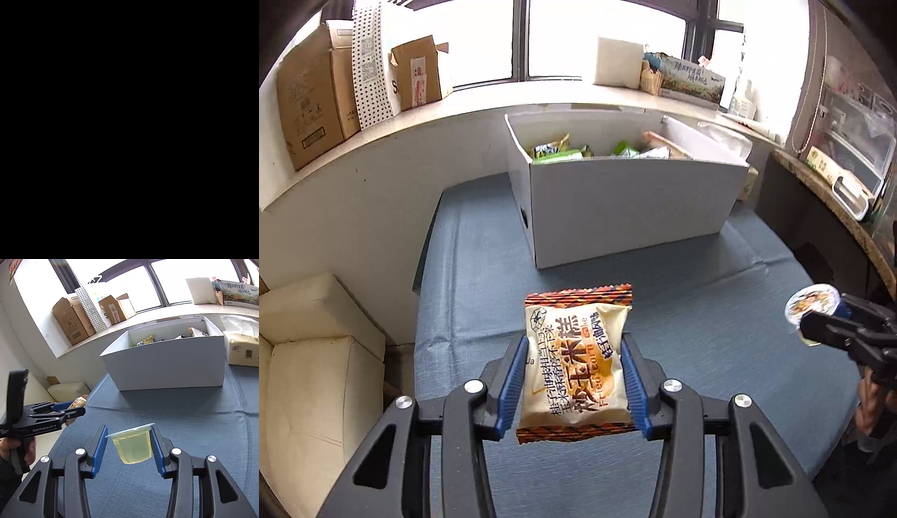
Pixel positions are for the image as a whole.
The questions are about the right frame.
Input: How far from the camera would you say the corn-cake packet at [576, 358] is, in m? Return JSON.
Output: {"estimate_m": 0.11}
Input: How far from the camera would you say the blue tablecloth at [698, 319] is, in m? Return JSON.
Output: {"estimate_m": 0.23}
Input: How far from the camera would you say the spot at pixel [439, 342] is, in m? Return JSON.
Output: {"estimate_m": 0.20}
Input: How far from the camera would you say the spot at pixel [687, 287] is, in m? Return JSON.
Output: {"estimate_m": 0.25}
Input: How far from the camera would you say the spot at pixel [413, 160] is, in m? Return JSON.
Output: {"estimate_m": 0.32}
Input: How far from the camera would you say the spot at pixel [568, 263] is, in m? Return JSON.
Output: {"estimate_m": 0.27}
